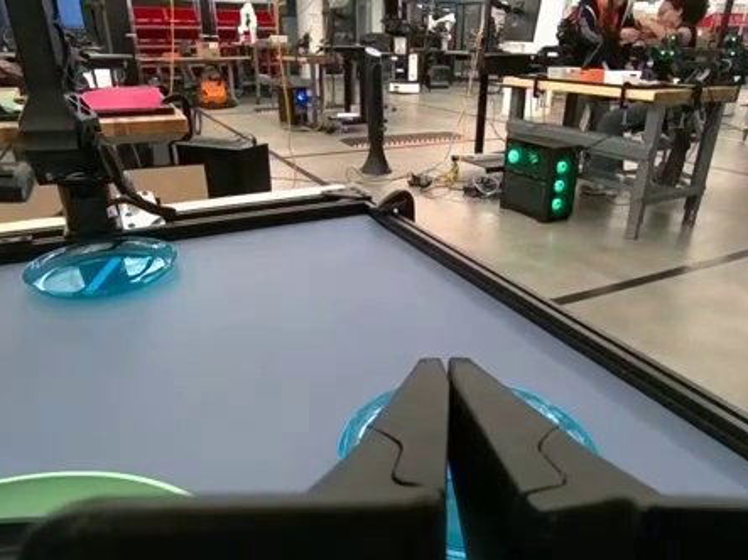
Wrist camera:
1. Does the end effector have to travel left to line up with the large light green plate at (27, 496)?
yes
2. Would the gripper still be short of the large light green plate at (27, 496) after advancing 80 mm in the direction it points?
yes
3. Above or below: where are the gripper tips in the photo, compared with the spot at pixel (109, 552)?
above
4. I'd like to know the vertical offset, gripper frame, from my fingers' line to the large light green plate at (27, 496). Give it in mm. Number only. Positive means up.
-137
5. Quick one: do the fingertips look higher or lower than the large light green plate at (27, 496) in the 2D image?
higher
